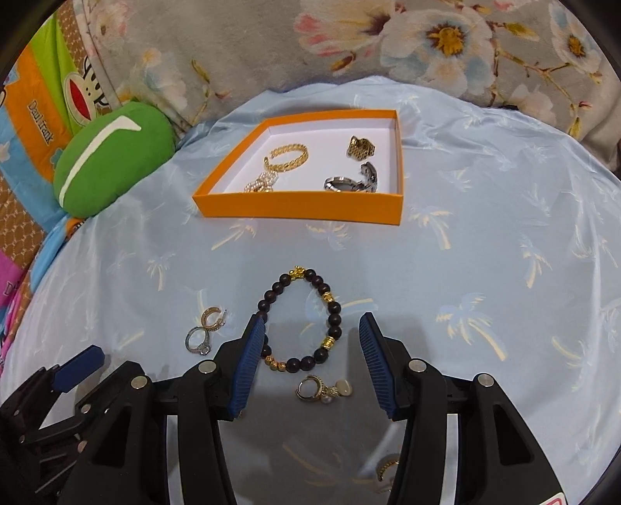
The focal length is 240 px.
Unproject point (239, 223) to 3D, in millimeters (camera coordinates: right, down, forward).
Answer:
(-71, -36, 225)

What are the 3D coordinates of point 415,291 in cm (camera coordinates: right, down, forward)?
(6.7, 2.0, 14.6)

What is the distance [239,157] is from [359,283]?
9.54 inches

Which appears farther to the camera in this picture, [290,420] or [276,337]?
[276,337]

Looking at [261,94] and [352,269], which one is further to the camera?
[261,94]

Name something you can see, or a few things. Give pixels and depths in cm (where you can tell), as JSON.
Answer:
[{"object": "dark bead bracelet", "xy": [335, 311]}, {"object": "silver ring", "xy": [349, 181]}, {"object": "orange box", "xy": [295, 206], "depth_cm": 20.2}, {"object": "gold ring", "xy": [361, 148]}, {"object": "gold chain bracelet", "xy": [287, 157]}]

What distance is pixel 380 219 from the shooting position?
0.616 feet

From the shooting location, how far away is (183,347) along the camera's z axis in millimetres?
144

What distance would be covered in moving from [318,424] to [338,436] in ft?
0.040

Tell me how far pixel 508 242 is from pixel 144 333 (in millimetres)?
312

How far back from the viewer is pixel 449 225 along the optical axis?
178 mm

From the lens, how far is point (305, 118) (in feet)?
1.057

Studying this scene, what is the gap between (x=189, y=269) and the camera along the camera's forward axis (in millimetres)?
195

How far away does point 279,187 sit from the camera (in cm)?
25.5

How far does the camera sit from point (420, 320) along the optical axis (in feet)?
0.433

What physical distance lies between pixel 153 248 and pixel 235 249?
11.7 cm

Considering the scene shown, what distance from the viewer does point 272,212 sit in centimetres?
21.3

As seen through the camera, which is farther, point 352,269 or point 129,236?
point 129,236
